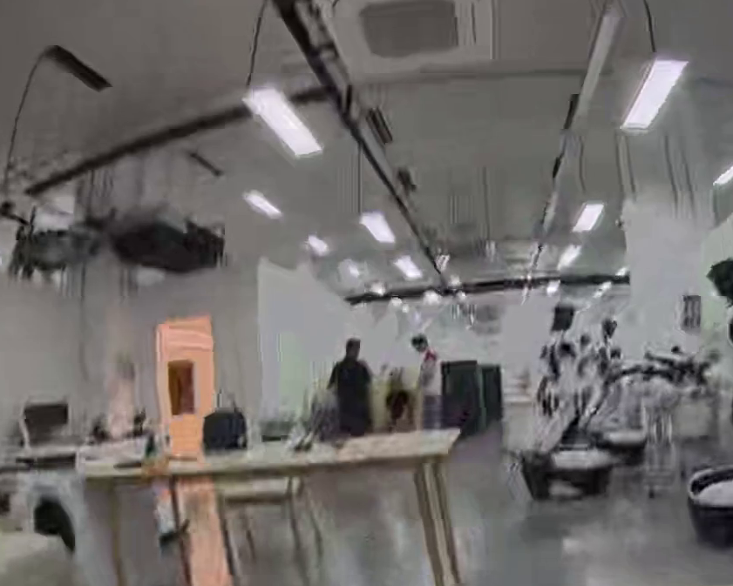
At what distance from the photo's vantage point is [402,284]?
8.77 m

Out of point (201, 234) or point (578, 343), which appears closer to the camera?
point (578, 343)

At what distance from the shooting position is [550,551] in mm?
2298

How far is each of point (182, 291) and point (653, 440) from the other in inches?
272.75

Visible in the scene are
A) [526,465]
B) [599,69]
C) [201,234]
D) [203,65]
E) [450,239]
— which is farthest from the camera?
[450,239]

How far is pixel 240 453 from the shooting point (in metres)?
2.21

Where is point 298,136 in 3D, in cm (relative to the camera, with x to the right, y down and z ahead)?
(-70.5, -149.4, 471.5)

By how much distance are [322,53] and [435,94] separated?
3030 millimetres

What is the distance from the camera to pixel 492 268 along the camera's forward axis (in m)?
8.65

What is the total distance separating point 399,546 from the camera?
2.84 metres

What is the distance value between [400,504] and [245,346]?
3918 millimetres

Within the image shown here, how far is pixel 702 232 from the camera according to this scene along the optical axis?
507.8 centimetres

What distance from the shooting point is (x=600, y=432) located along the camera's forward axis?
4.31 m

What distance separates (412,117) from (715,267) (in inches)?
231.99

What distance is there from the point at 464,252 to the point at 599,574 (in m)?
7.38

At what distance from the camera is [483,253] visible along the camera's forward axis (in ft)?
28.86

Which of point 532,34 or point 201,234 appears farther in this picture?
point 201,234

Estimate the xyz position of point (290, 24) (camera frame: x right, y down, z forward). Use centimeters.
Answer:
(-67.9, -197.4, 343.4)

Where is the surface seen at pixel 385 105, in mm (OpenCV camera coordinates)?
(138, -2741, 7116)

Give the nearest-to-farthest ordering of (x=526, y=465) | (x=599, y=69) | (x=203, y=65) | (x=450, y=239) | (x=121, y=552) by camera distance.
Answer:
(x=121, y=552), (x=526, y=465), (x=599, y=69), (x=203, y=65), (x=450, y=239)

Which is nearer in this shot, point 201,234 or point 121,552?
point 121,552

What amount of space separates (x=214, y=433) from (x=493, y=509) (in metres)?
2.20

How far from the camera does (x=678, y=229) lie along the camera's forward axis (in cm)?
520.4
